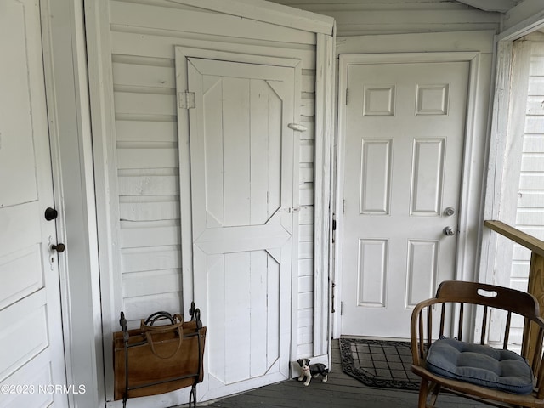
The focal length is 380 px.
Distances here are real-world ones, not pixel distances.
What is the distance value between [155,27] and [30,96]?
0.66m

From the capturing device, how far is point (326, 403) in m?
2.13

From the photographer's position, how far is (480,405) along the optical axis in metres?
2.13

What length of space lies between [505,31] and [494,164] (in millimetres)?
828

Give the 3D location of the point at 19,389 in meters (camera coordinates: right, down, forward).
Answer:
(-1.02, 0.75, 1.53)

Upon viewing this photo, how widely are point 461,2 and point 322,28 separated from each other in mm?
1024

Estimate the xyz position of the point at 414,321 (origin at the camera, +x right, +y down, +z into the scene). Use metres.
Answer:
(0.61, 0.50, 1.60)

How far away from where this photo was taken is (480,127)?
254cm

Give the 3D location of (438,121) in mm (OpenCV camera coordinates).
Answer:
(1140, -569, 2576)

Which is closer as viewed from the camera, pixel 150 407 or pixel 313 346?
pixel 150 407

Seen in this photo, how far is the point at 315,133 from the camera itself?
222 centimetres

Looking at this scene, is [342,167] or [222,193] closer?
[222,193]

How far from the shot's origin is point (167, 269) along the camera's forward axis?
6.53ft

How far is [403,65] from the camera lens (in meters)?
2.55

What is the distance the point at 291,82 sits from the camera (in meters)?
2.13

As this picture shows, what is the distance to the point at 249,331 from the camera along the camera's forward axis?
2199 millimetres

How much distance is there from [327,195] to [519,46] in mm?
1578

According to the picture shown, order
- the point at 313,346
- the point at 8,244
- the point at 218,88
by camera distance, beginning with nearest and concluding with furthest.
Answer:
1. the point at 8,244
2. the point at 218,88
3. the point at 313,346

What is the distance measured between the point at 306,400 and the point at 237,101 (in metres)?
1.73

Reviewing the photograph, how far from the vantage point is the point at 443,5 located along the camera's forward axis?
8.10 feet

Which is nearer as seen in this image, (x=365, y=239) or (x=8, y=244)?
(x=8, y=244)

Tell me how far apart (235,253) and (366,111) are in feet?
4.49

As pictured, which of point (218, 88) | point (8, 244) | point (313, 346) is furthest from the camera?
point (313, 346)
